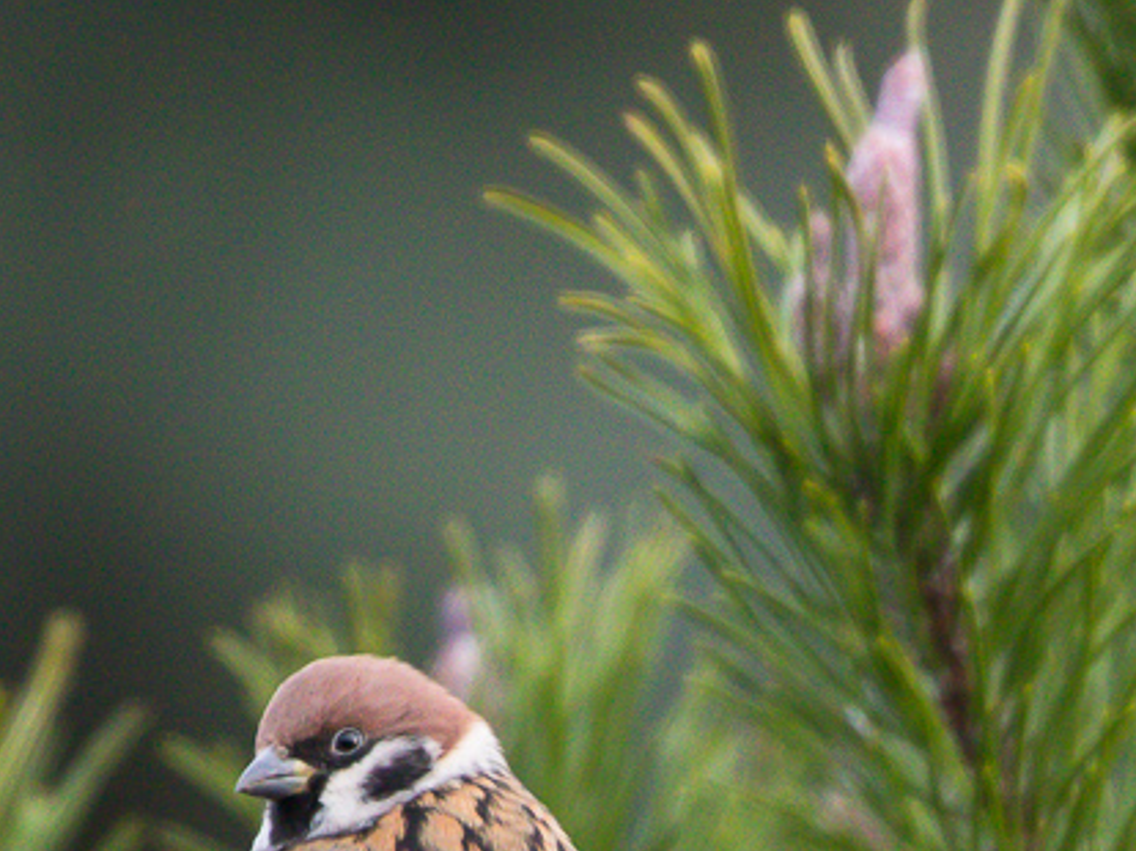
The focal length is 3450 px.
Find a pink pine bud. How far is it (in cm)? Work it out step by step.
Location: (873, 220)
Opposite edges: (838, 360), (917, 50)
Size in pixels = √((917 − 838)² + (360 − 50)²) = 320 px
Physical size ≈ 4.4 cm
Depth = focal length × physical size / size in pixels = 3450 × 4.4 / 320 = 47.4 cm
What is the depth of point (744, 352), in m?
0.490
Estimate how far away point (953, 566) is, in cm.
48.3
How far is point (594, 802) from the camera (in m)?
0.557
